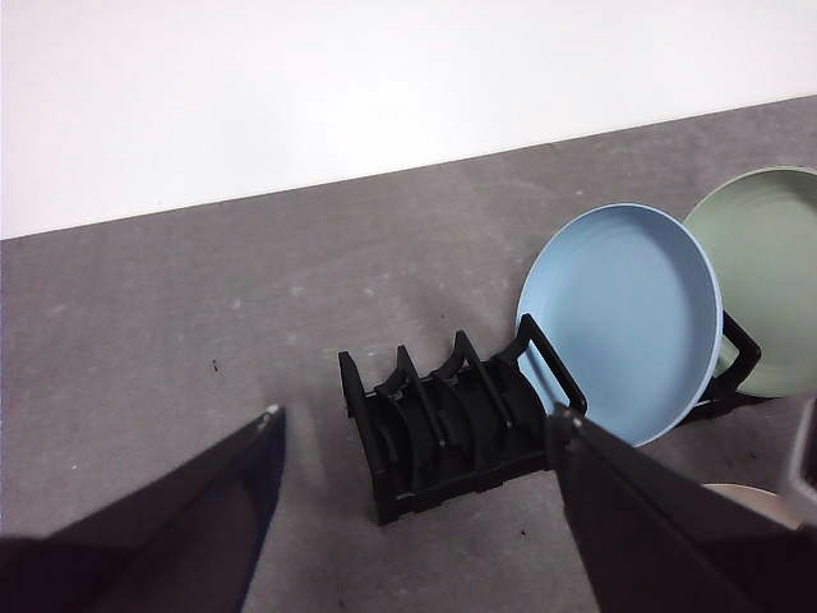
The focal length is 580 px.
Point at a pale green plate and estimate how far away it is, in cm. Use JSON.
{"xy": [766, 268], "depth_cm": 52.9}
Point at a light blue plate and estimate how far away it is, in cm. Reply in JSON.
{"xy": [626, 321], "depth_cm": 49.1}
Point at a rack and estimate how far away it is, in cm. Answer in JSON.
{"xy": [434, 428], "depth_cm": 44.1}
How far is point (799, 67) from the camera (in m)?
0.968
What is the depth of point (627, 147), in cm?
88.3
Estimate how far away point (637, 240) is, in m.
0.487
